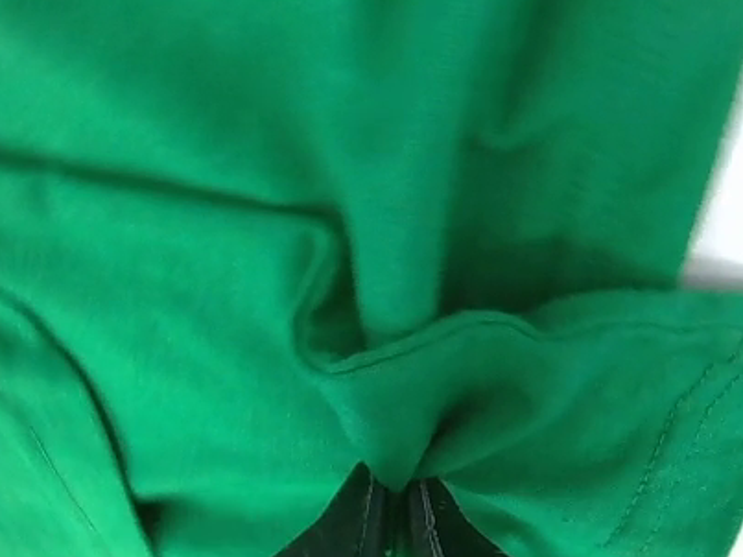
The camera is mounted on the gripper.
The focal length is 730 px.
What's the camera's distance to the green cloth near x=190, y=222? Roughly 12.1 cm
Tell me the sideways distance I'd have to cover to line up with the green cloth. Left by 3.4 cm
